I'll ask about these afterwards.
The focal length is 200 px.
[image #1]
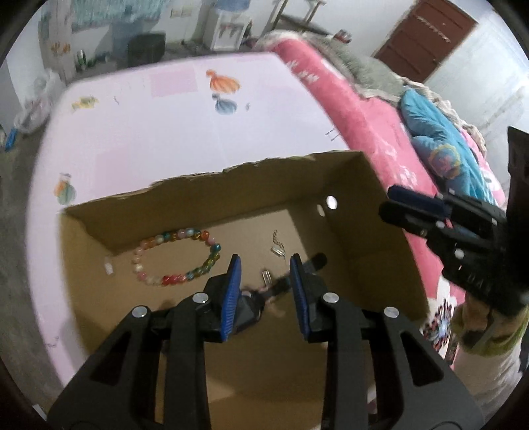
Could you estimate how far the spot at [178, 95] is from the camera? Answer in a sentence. It's 30.5 centimeters away.
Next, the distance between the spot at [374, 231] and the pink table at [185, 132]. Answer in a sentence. I get 29.7 centimeters.
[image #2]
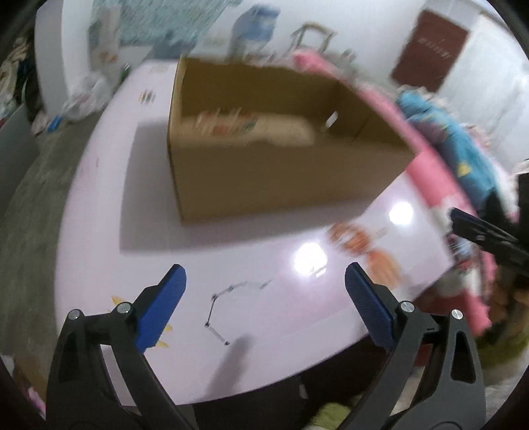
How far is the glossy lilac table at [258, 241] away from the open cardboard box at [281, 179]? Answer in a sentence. I'd say 7.4 centimeters.
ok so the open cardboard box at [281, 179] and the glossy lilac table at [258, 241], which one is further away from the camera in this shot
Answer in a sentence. I'd go with the glossy lilac table.
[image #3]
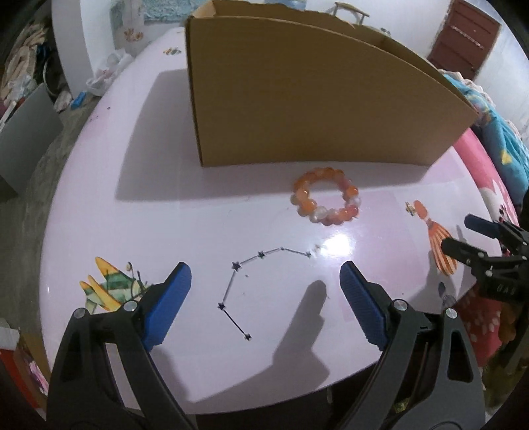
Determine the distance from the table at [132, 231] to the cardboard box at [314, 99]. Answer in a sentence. It comes to 14.9 centimeters.
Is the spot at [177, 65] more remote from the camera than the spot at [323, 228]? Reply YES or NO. YES.
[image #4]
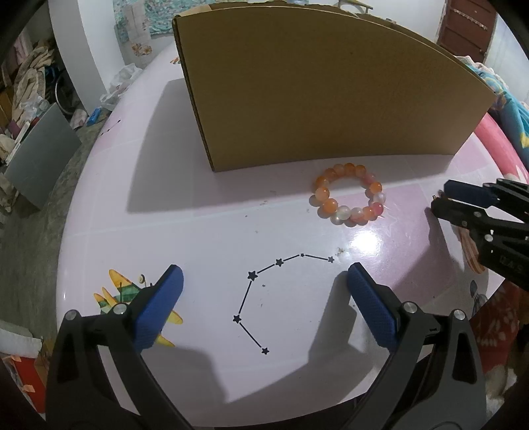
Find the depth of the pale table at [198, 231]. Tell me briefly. 12.6 centimeters, roughly.
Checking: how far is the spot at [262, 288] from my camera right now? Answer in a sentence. It's roughly 11.1 centimeters from the lens.
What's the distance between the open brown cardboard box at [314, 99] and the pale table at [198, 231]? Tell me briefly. Somewhere around 10.8 centimeters.
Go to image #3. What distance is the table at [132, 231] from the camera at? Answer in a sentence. It's about 12.0 centimeters away.
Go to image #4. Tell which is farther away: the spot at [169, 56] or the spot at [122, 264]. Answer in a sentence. I think the spot at [169, 56].
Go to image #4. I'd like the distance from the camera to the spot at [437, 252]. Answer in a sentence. It's roughly 11.8 centimeters from the lens.
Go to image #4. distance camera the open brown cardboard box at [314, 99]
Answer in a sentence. I'd estimate 10.3 centimeters.
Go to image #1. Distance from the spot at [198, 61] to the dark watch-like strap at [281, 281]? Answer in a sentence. They're about 48.5 centimeters apart.
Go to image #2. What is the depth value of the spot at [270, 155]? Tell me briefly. Maybe 15.1 centimeters.
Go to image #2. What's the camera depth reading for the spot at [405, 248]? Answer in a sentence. It's roughly 26.1 centimeters from the lens.
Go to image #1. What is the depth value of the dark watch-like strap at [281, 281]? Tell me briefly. 23.3 centimeters, roughly.
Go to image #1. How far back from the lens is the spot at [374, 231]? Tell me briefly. Around 21.7 centimeters.
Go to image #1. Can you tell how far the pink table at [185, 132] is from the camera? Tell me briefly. 27.8 centimeters, roughly.
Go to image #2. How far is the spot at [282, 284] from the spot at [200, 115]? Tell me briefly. Roughly 29.3 centimeters.
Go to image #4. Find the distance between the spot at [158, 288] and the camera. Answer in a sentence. That's 8.1 centimeters.
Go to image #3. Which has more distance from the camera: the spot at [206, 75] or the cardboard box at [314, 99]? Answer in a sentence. I think the cardboard box at [314, 99].
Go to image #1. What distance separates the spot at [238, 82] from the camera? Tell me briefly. Roughly 35.9 centimeters from the viewpoint.
